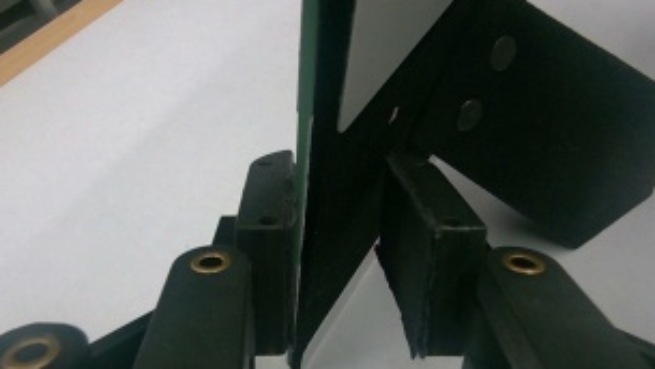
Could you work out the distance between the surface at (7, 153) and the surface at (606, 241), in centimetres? About 32.3 cm.
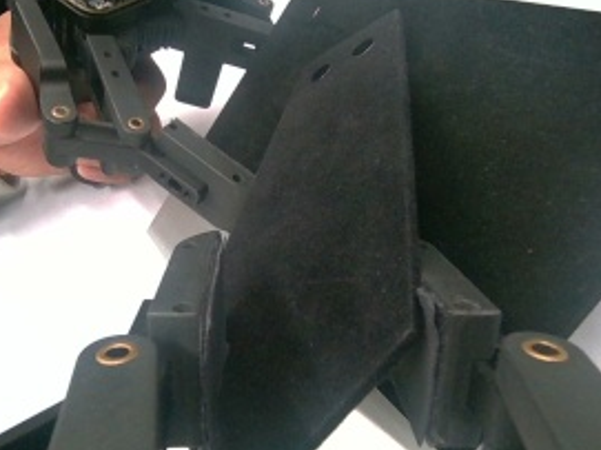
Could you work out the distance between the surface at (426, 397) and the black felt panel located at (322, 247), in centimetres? About 3.3 cm.
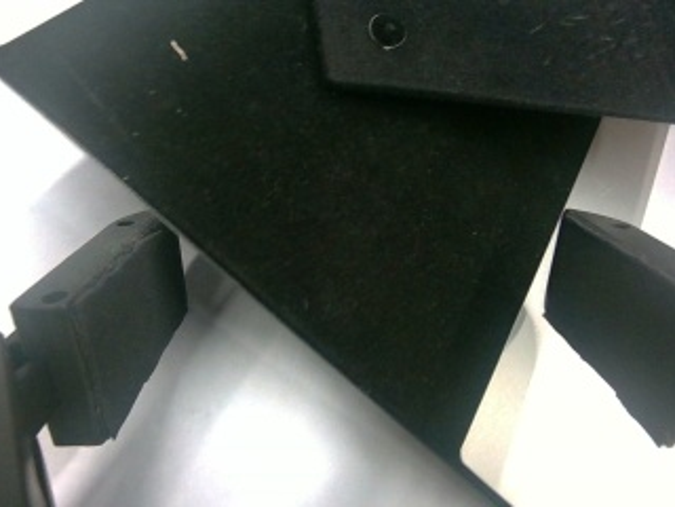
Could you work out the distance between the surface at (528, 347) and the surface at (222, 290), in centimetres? About 7.8 cm.
